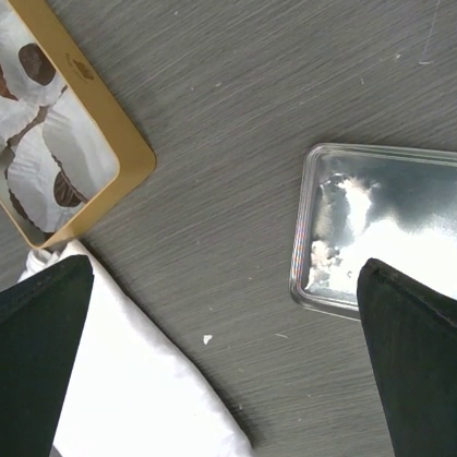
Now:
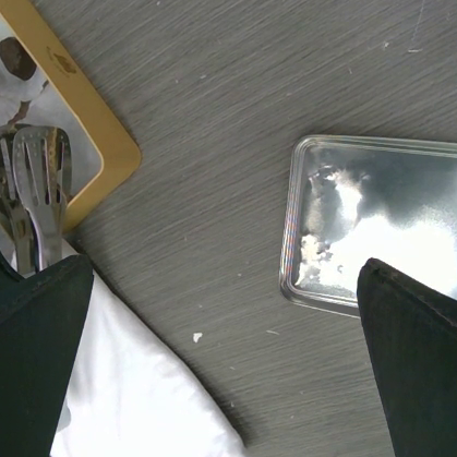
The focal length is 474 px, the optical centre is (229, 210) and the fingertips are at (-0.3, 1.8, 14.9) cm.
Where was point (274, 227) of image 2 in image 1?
[285, 233]
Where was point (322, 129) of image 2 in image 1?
[333, 137]
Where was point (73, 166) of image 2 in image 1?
[89, 170]
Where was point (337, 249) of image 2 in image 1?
[346, 254]
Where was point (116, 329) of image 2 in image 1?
[127, 329]
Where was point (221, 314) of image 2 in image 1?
[232, 317]
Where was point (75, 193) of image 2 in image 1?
[91, 196]
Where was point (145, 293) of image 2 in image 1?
[157, 295]
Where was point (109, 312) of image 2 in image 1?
[121, 312]
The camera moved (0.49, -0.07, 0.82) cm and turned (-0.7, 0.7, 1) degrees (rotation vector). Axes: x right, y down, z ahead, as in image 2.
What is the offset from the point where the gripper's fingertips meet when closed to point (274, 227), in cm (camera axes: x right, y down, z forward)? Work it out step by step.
In image 1: (285, 233)
Lens distortion: small
Corrected for the turn = (285, 233) rotated by (0.7, -0.7, -1) degrees = (279, 226)
Parallax in x = 279 − 274 = 5 px, too small to triangulate
Depth by eye ≈ 34.6 cm
Right of the camera = (x − centre x) × depth ÷ focal length = (274 − 229) × 34.6 ÷ 474 = 3.3 cm
Down from the camera = (y − centre y) × depth ÷ focal length = (227 − 210) × 34.6 ÷ 474 = 1.2 cm
From the fingertips = (right, down, depth) − fingertips = (3.3, 1.2, 34.6) − (-0.3, 1.8, 14.9) = (3.6, -0.6, 19.7) cm
Is that point where the fingertips would close? no
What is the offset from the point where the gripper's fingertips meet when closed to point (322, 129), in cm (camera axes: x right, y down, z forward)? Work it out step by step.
In image 1: (333, 137)
Lens distortion: small
Corrected for the turn = (333, 137) rotated by (0.7, -0.7, -1) degrees = (326, 130)
Parallax in x = 326 − 322 = 4 px, too small to triangulate
Depth by eye ≈ 32.1 cm
Right of the camera = (x − centre x) × depth ÷ focal length = (322 − 229) × 32.1 ÷ 474 = 6.3 cm
Down from the camera = (y − centre y) × depth ÷ focal length = (129 − 210) × 32.1 ÷ 474 = -5.5 cm
From the fingertips = (right, down, depth) − fingertips = (6.3, -5.5, 32.1) − (-0.3, 1.8, 14.9) = (6.6, -7.3, 17.2) cm
Is that point where the fingertips would close? no
